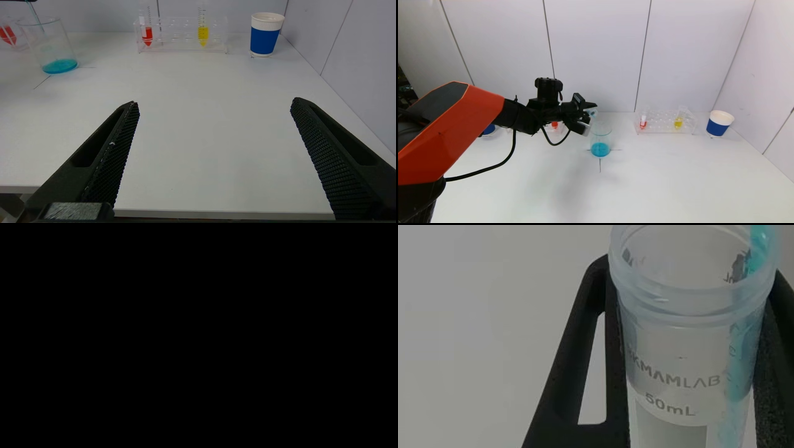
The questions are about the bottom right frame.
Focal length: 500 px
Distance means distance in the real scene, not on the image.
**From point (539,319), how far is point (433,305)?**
2.8 inches

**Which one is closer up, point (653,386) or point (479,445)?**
Point (653,386)

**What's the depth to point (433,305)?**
13.3 inches

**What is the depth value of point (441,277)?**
13.3 inches

